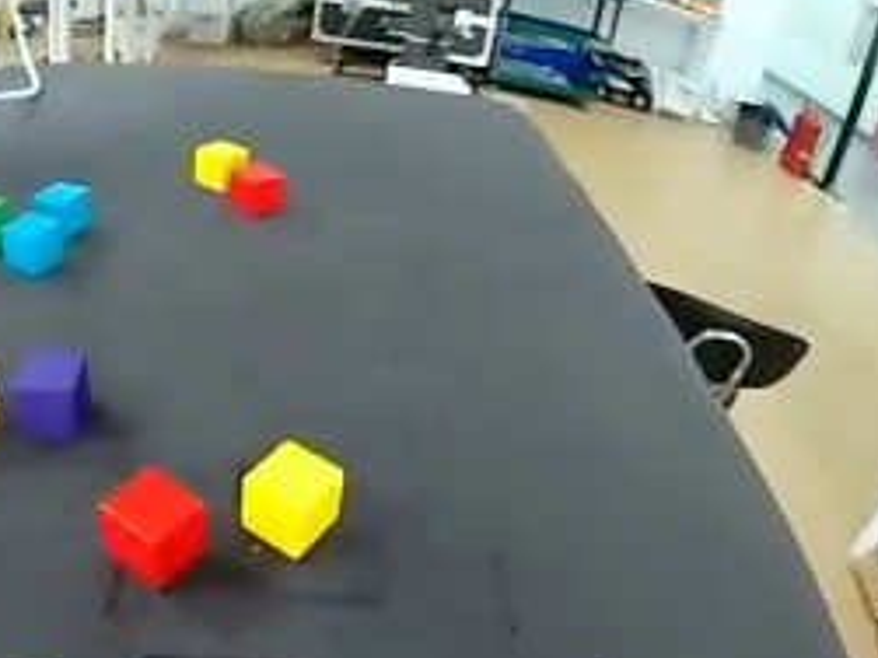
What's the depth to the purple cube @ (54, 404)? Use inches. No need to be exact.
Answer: Approximately 13 inches.
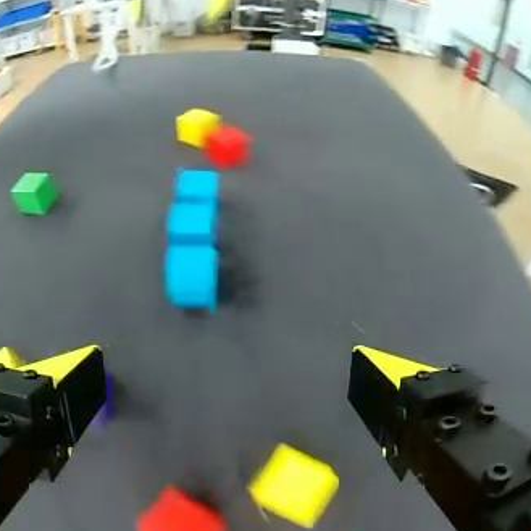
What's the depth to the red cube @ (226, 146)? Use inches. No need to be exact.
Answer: Approximately 13 inches.
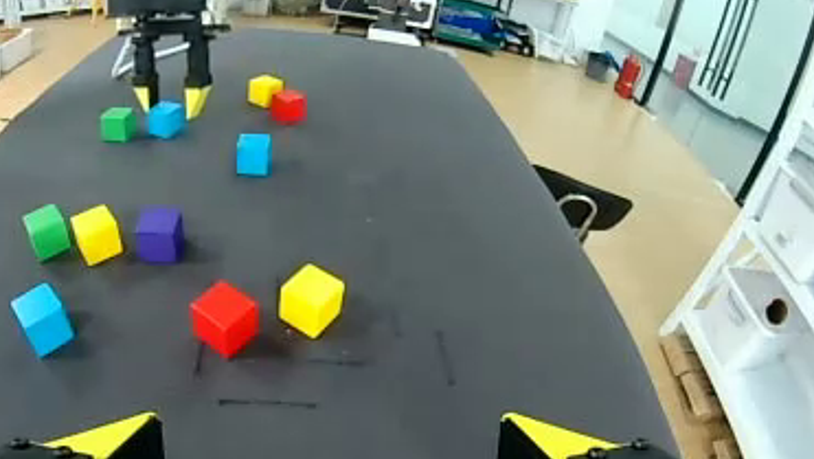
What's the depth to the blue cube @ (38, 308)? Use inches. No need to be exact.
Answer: Approximately 10 inches.
